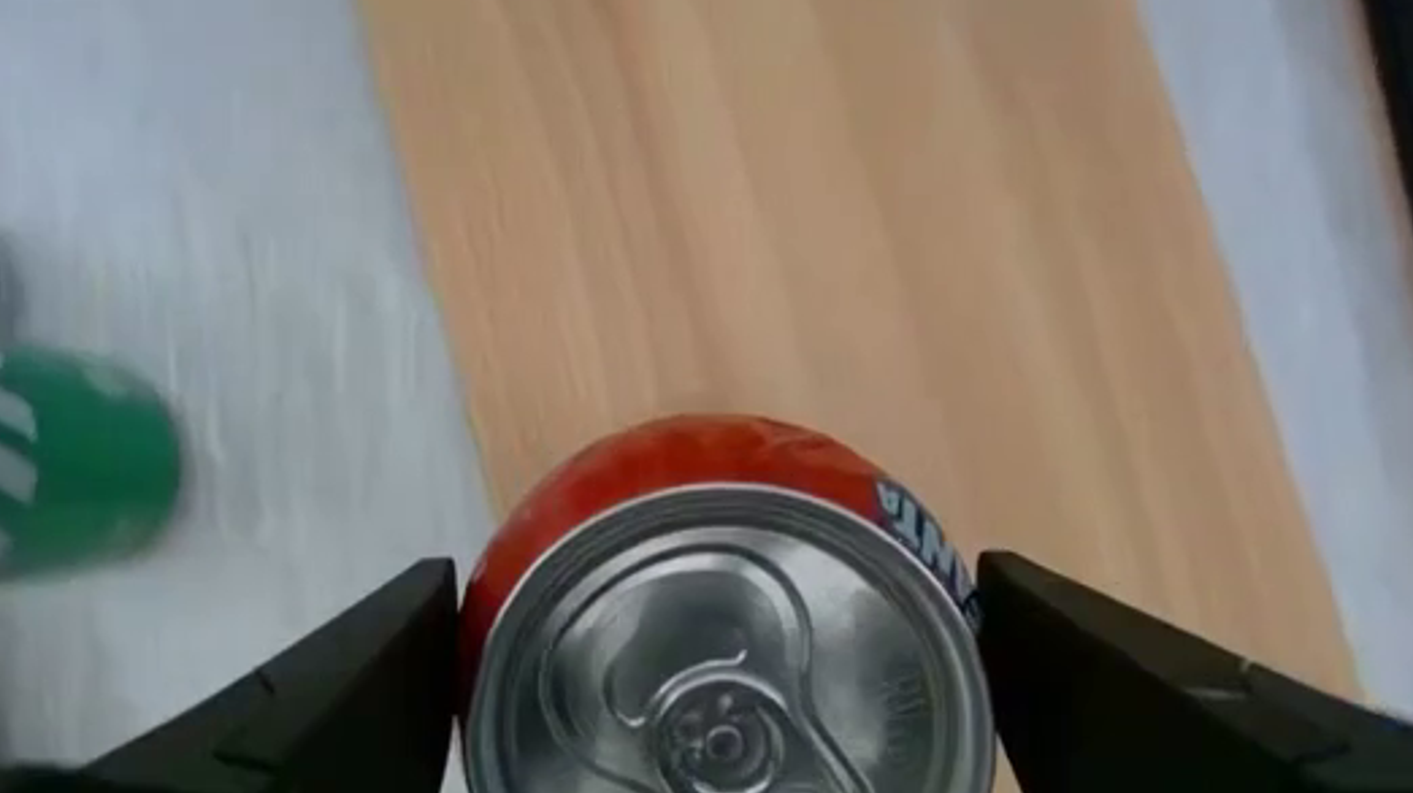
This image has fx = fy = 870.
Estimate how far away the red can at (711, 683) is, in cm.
9.1
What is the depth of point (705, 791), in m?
0.09
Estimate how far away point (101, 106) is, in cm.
28.2
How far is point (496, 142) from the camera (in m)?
0.23
